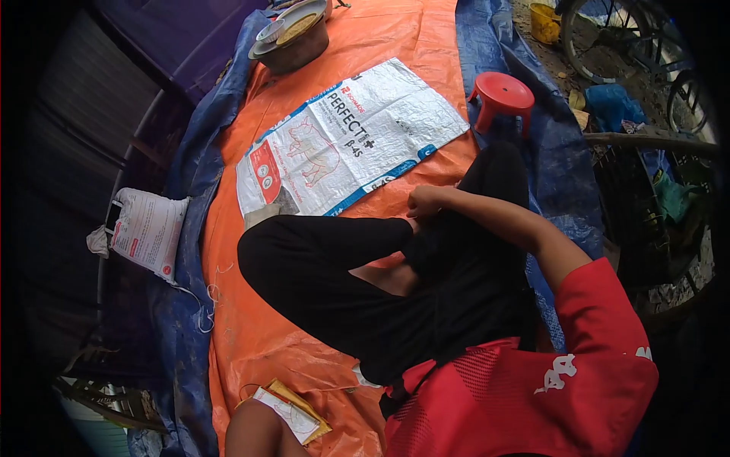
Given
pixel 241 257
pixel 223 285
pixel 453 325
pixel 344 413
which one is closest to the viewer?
pixel 241 257

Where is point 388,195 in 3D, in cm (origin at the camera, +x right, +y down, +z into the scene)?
(4.7, -7.6, 70.5)

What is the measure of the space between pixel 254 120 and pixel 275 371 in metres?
1.114

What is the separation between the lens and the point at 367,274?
58.3 centimetres

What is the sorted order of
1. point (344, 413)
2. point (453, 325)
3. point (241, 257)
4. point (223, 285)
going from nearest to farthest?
point (241, 257) → point (453, 325) → point (344, 413) → point (223, 285)

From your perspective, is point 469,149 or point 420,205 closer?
point 420,205

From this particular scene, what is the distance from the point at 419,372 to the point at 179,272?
44.26 inches

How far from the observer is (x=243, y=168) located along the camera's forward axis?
2.802 ft

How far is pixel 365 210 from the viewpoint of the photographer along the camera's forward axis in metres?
0.724

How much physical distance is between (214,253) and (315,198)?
52.0 cm

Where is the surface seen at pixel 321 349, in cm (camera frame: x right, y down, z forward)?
(-15.6, 38.3, 61.1)

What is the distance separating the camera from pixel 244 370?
0.617 metres

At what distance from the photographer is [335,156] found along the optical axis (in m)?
0.790

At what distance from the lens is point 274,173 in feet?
2.678

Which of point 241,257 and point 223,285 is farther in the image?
point 223,285

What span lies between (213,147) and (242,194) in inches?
15.90

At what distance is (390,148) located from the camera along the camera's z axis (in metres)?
0.747

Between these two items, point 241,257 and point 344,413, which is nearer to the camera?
point 241,257

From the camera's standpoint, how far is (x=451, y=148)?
68.7 cm

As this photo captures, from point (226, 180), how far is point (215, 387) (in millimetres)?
901

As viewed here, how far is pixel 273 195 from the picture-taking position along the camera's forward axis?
804 millimetres

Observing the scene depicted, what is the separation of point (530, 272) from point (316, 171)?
721 millimetres

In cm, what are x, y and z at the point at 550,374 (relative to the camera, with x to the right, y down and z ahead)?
(17.3, 15.0, 14.0)
